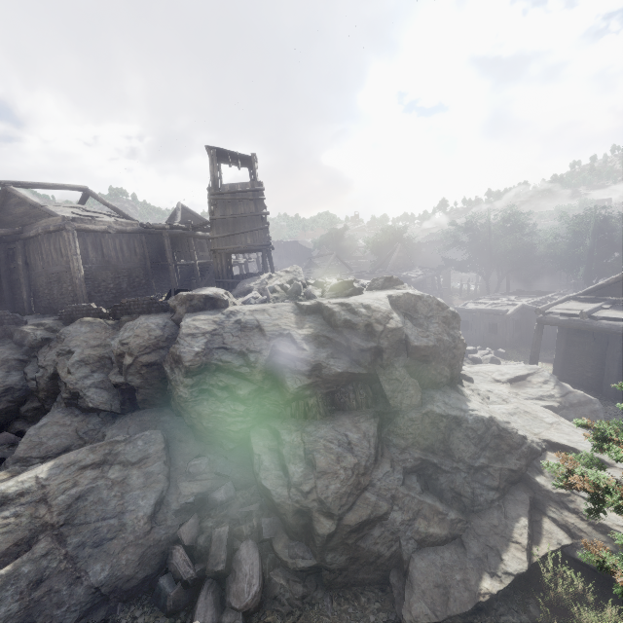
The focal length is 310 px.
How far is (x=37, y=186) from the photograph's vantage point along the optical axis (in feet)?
67.9

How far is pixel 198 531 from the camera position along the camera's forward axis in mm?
8398

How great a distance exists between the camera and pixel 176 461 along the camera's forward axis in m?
9.93

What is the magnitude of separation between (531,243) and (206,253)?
37.7 meters

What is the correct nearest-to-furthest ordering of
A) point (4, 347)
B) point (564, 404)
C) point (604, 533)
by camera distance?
point (604, 533), point (564, 404), point (4, 347)

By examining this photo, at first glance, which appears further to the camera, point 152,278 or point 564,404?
point 152,278

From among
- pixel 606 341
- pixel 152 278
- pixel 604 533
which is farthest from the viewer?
pixel 152 278

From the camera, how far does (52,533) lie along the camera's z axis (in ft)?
24.1

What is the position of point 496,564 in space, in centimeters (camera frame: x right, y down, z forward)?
(432, 589, 726)

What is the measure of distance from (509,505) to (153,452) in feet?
34.3

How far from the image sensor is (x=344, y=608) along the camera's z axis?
715 centimetres

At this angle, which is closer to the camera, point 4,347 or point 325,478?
point 325,478

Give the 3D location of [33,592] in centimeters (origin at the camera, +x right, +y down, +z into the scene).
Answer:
(-594, 600, 666)

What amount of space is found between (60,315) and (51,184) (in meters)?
11.2

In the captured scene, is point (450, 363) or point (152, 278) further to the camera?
point (152, 278)

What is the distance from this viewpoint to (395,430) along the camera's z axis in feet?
31.4

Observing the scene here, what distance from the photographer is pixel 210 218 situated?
19.2 m

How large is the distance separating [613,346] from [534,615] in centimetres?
1463

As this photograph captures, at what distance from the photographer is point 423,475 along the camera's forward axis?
9211 mm

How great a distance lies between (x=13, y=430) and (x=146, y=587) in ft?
35.0

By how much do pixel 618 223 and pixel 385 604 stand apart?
127 ft

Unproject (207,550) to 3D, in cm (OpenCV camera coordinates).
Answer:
(-264, 610, 795)

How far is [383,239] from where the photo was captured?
5125 centimetres
